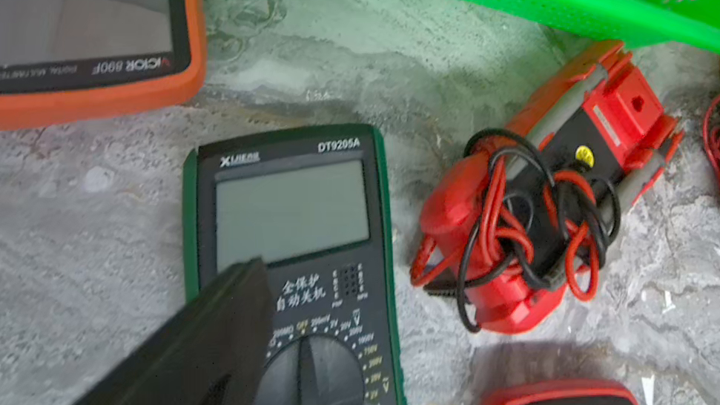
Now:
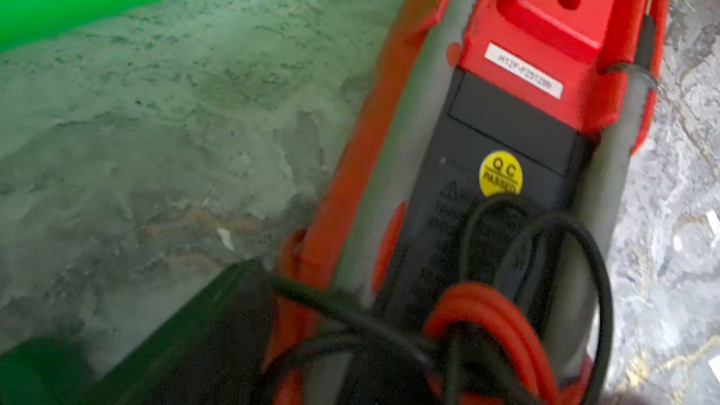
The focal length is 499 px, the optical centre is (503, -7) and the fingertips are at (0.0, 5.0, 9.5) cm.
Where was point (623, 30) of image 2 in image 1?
[655, 135]
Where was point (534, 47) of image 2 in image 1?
[613, 118]
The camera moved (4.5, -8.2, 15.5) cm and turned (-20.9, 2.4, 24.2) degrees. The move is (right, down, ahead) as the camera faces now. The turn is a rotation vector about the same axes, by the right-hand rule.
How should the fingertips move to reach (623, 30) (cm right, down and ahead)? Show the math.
In image 1: (655, 135)
Lens distortion: small, but non-square pixels can throw off triangulation
Depth by eye ≈ 15.2 cm
Right of the camera = (x − centre x) × depth / focal length = (623 − 503) × 15.2 / 499 = 3.7 cm
Down from the camera = (y − centre y) × depth / focal length = (30 − (-7)) × 15.2 / 499 = 1.1 cm
From the fingertips = (right, down, depth) − fingertips = (3.7, 1.1, 15.2) − (0.0, 5.0, 9.5) = (3.7, -3.9, 5.7) cm
If I closed now, would that point be between the fingertips? no
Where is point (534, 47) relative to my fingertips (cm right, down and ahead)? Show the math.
In image 1: (613, 118)
Lens distortion: small
Corrected for the turn = (613, 118) rotated by (20.9, -2.4, -24.2) degrees = (594, -113)
Shift in y = -113 − 47 = -160 px
Pixels from centre = -113 − (-7) = -106 px
Depth = (focal length × move down − pixels from centre × move ahead) / shift = (499 × (-8.2) − (-106) × 15.5) / (-160) = (-4091.8 − (-1643)) / (-160) = -2448.8 / (-160) = 15.3 cm
Right of the camera ≈ 0.9 cm
Down from the camera ≈ 1.5 cm
From the fingertips = (right, down, depth) − fingertips = (0.9, 1.5, 15.3) − (0.0, 5.0, 9.5) = (0.9, -3.5, 5.8) cm
If I closed now, would that point be between the fingertips? no
